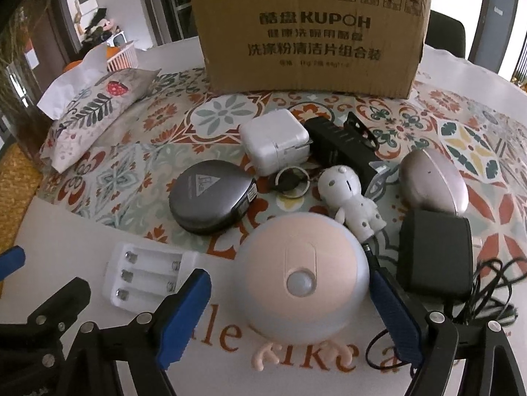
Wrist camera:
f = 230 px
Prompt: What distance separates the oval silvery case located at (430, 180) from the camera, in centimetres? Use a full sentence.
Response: The range from the camera to the oval silvery case located at (430, 180) is 13.0 centimetres.

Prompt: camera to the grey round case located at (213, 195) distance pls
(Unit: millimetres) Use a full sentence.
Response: The camera sees the grey round case located at (213, 195) at a depth of 131 millimetres.

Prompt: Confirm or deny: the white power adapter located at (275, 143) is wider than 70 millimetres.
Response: no

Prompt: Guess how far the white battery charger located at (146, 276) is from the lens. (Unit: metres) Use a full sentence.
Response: The estimated depth of the white battery charger located at (146, 276) from the camera is 0.127 metres.

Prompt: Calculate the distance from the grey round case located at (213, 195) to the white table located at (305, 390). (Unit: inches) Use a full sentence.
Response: As the crow flies, the grey round case located at (213, 195) to the white table located at (305, 390) is 4.9 inches.

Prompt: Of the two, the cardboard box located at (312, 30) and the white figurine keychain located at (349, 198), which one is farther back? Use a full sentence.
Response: Between the cardboard box located at (312, 30) and the white figurine keychain located at (349, 198), the greater distance from the camera belongs to the cardboard box.

